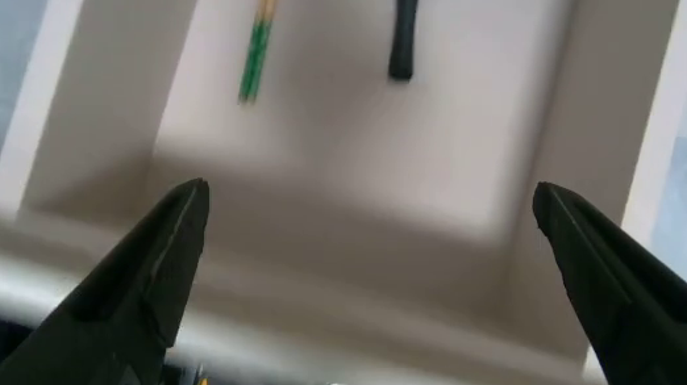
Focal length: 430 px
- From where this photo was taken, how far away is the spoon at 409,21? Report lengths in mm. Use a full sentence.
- The spoon at 409,21 lies at roughly 394mm from the camera.
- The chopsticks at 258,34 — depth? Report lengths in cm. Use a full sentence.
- From the viewpoint of this photo, the chopsticks at 258,34 is 40.2cm away.
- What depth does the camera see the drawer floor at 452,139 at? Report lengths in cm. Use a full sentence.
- The depth of the drawer floor at 452,139 is 39.8cm.
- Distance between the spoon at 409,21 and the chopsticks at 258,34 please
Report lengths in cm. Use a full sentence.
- The segment joining the spoon at 409,21 and the chopsticks at 258,34 has a length of 13.9cm.
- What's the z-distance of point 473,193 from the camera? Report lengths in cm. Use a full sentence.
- Point 473,193 is at a depth of 39.6cm.
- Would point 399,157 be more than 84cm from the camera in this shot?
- No.
